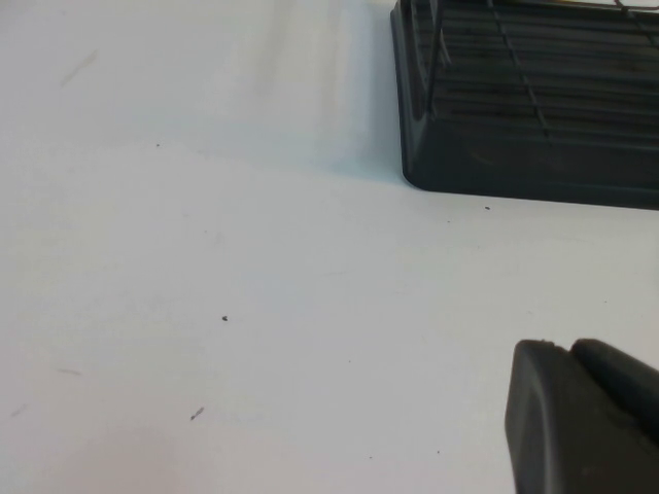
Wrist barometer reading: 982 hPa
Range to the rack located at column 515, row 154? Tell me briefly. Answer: It's 360 mm away.
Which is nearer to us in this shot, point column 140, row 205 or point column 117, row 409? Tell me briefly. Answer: Pretty sure it's point column 117, row 409.
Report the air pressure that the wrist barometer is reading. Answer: 982 hPa
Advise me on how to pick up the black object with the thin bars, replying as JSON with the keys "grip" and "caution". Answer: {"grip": "hold it firmly by its solid outer frame", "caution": "avoid pulling on the thin bars and keep it level"}
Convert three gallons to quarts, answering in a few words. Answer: 12 quarts
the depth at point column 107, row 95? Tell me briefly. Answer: 453 mm or so.
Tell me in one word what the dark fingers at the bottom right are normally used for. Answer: Grasping
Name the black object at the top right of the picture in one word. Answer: Rack
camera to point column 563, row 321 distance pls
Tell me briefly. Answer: 307 mm from the camera.
